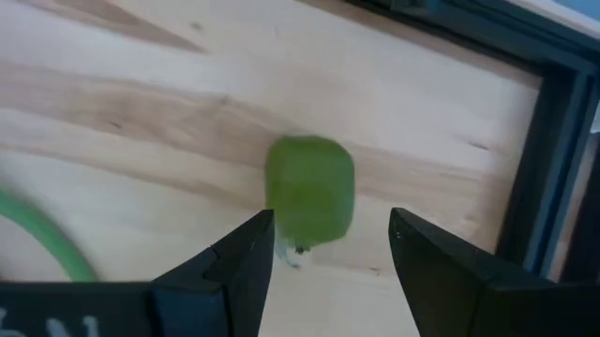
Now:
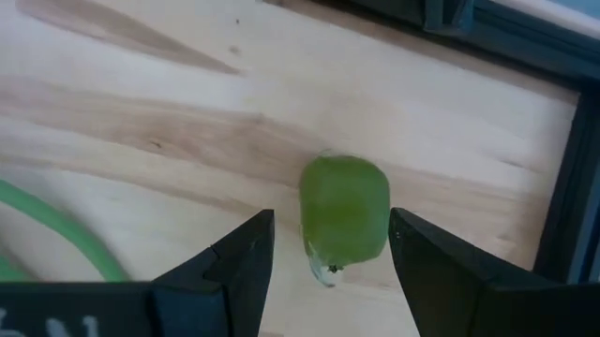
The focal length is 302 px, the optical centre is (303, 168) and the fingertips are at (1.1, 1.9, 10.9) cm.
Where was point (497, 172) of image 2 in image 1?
[465, 155]
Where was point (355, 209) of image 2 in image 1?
[322, 190]
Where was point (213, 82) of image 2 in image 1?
[176, 60]
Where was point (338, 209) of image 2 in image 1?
[303, 189]
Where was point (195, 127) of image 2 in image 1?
[157, 107]
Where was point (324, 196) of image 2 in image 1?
[290, 177]
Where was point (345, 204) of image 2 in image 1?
[310, 184]
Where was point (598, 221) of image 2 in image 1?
[556, 201]
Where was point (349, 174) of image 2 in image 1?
[315, 155]
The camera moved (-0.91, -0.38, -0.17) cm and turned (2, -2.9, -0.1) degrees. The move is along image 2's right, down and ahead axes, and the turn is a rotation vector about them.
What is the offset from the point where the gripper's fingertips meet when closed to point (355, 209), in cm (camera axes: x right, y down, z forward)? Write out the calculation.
Same point in image 1: (322, 190)
Lens distortion: small
Without the rotation = (322, 190) rotated by (-2, 2.9, 0.1) degrees = (337, 201)
Shift in x = 337 - 355 = -18 px
Pixels from centre = 337 - 303 = 34 px
Depth = (focal length * move right - pixels from centre * move ahead) / shift = (302 * (-0.91) - 34 * (-0.17)) / (-18) = (-274.82 - (-5.78)) / (-18) = -269.04 / (-18) = 14.9 cm
Right of the camera = (x - centre x) * depth / focal length = (355 - 303) * 14.9 / 302 = 2.6 cm
Down from the camera = (y - centre y) * depth / focal length = (209 - 168) * 14.9 / 302 = 2.0 cm
Offset = (right, down, depth) - fingertips = (2.6, 2.0, 14.9) - (1.1, 1.9, 10.9) = (1.5, 0.1, 4.0) cm
Between the fingers? no
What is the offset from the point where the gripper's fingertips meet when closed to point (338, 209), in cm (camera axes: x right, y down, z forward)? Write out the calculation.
Same point in image 1: (303, 189)
Lens distortion: small
Without the rotation = (303, 189) rotated by (-2, 2.9, 0.1) degrees = (318, 200)
Shift in x = 318 - 338 = -20 px
Pixels from centre = 318 - 303 = 15 px
Depth = (focal length * move right - pixels from centre * move ahead) / shift = (302 * (-0.91) - 15 * (-0.17)) / (-20) = (-274.82 - (-2.55)) / (-20) = -272.27 / (-20) = 13.6 cm
Right of the camera = (x - centre x) * depth / focal length = (338 - 303) * 13.6 / 302 = 1.6 cm
Down from the camera = (y - centre y) * depth / focal length = (209 - 168) * 13.6 / 302 = 1.8 cm
Offset = (right, down, depth) - fingertips = (1.6, 1.8, 13.6) - (1.1, 1.9, 10.9) = (0.5, -0.1, 2.7) cm
Between the fingers? no
